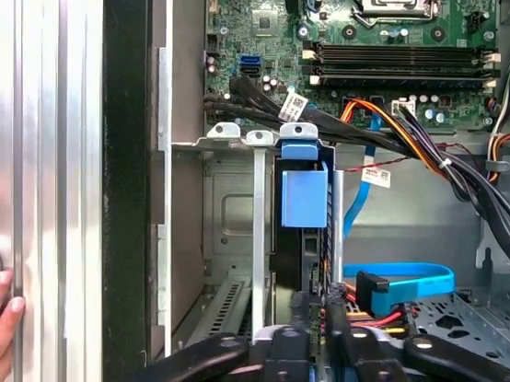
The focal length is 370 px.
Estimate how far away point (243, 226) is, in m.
0.323
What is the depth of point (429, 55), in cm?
30.0
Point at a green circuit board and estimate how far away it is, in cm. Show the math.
Pixel: (250, 22)
Opposite edges: (207, 33), (494, 35)
Size in pixels = sqrt((494 - 207)^2 + (35 - 33)^2) = 287 px
Physical size ≈ 24.0 cm
Depth = focal length * physical size / size in pixels = 370 * 24.0 / 287 = 30.9 cm
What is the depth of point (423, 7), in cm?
30.3
